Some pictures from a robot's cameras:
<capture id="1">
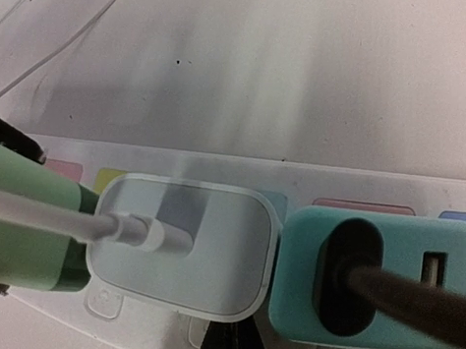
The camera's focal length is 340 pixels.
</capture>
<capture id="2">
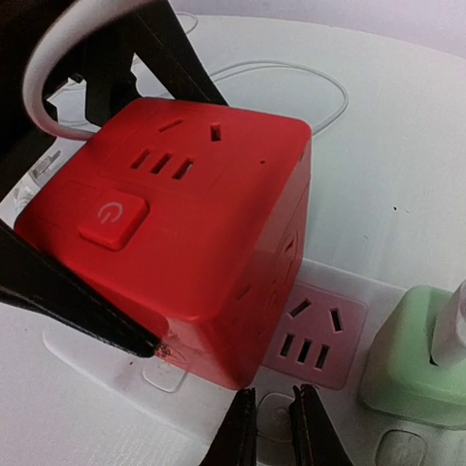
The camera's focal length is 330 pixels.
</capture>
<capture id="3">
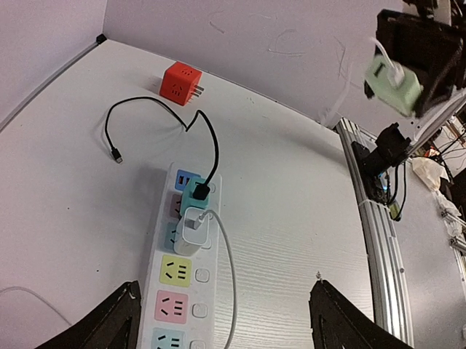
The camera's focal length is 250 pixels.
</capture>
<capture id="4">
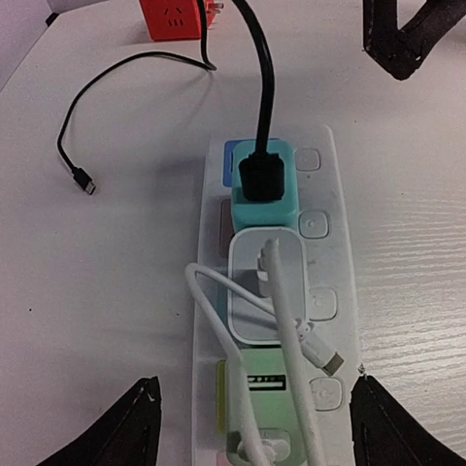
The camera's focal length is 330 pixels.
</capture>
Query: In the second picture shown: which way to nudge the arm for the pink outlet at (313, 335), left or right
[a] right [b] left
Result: a
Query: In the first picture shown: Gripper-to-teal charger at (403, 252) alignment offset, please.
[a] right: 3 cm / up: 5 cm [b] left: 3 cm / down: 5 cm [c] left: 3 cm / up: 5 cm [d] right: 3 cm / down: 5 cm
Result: a
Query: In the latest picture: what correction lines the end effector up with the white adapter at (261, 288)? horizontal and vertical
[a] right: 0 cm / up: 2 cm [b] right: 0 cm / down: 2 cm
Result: a
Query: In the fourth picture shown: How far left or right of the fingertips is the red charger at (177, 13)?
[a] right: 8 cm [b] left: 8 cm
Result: b
